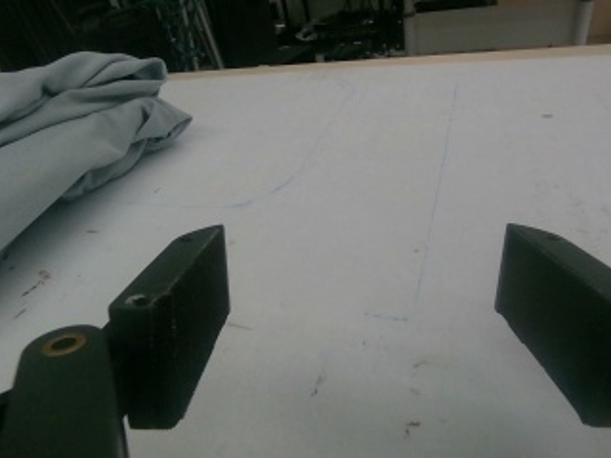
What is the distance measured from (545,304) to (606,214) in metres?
0.097

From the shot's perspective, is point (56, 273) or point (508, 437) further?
point (56, 273)

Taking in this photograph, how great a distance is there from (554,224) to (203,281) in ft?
0.426

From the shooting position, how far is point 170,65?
6.799 feet

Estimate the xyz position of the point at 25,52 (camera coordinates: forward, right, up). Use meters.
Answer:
(1.239, -0.812, 0.515)

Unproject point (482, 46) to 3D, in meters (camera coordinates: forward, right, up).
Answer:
(1.505, 0.659, 0.680)

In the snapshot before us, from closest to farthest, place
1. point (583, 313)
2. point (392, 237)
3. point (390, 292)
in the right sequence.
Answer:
point (583, 313), point (390, 292), point (392, 237)

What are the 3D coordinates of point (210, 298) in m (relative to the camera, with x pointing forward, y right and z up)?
(0.090, -0.020, -0.015)

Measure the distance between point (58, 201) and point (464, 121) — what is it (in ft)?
0.769

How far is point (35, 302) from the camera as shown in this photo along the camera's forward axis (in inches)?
6.75

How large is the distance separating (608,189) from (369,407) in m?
0.131

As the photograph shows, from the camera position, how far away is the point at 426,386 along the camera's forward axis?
10.9 centimetres

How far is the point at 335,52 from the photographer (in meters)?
1.551

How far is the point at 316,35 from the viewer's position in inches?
110.39

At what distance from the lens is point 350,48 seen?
154.1 cm

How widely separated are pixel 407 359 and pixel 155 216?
14.3 centimetres

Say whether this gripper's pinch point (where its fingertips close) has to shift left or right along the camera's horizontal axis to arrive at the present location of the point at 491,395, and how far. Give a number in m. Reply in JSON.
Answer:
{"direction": "right", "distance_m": 0.033}

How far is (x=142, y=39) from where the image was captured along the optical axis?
1.878 metres

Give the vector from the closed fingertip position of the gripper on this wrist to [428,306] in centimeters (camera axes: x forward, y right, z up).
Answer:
(1.9, 2.5, -1.8)

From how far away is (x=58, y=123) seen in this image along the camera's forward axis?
220mm

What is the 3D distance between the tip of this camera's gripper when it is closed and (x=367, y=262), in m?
0.042

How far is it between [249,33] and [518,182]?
7.764 ft

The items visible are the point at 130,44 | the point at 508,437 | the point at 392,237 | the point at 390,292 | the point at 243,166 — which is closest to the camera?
the point at 508,437

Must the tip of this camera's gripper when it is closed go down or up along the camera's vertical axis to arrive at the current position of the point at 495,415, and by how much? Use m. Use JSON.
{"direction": "down", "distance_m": 0.040}

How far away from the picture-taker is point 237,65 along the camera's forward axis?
2.362 meters

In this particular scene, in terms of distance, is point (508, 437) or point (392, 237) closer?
point (508, 437)

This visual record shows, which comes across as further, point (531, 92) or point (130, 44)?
point (130, 44)
